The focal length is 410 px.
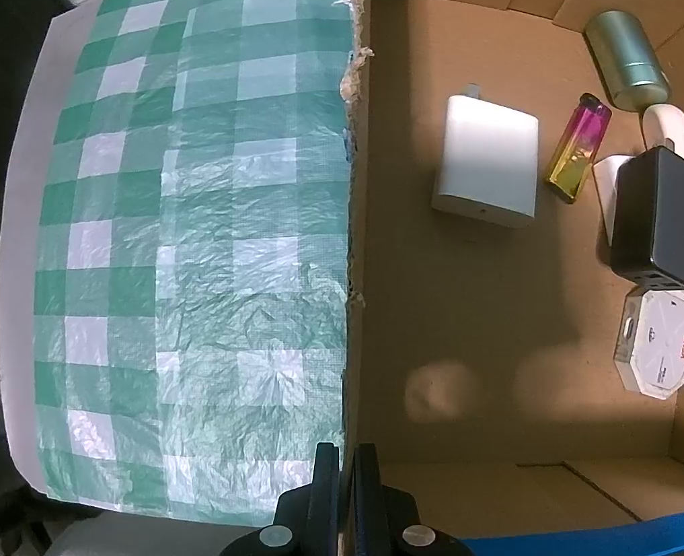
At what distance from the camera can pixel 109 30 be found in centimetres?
24.1

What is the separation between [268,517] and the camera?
204 mm

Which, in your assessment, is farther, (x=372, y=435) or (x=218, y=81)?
(x=218, y=81)

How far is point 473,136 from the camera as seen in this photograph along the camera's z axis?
0.191m

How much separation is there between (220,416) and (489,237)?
17.7 cm

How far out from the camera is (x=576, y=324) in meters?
0.207

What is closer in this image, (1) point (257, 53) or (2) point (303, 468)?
(2) point (303, 468)

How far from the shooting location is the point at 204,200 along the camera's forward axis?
0.733 ft

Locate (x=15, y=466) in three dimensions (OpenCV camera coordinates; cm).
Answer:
(-24.3, 12.5, 20.9)

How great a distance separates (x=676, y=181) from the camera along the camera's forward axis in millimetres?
150

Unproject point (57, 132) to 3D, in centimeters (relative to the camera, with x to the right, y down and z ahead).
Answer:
(-20.0, -11.4, 23.2)

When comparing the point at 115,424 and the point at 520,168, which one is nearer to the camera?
the point at 520,168

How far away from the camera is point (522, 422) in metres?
0.202

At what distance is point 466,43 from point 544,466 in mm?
259

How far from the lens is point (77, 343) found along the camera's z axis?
0.715 feet

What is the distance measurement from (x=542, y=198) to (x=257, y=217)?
6.33 inches

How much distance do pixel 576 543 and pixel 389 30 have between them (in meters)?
0.282

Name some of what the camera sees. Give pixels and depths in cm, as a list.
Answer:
- pink-and-yellow lighter (579, 150): 20.8 cm
- cardboard box (478, 298): 21.1 cm
- black charger block (660, 217): 14.9 cm
- white adapter (486, 171): 18.8 cm
- white octagonal case (658, 342): 18.5 cm
- pale green cylinder (627, 59): 18.9 cm
